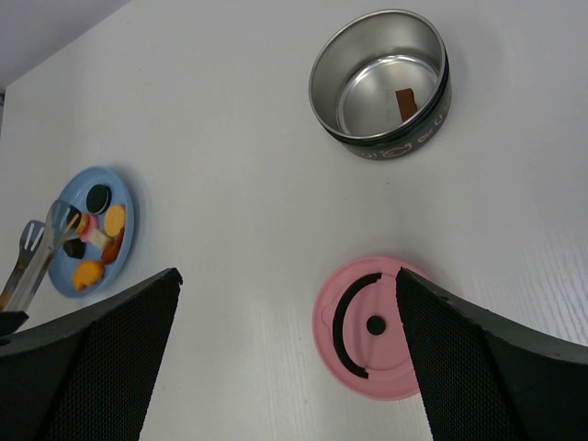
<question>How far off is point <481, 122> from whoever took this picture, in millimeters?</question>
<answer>316 millimeters.</answer>
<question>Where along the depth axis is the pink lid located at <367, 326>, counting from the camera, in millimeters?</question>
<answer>316 millimeters.</answer>
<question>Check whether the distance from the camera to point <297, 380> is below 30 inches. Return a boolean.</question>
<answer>True</answer>
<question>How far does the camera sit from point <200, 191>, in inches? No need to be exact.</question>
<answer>18 inches.</answer>
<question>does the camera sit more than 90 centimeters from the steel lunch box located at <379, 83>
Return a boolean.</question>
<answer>False</answer>
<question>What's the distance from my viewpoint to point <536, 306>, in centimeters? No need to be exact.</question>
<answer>27 centimeters.</answer>
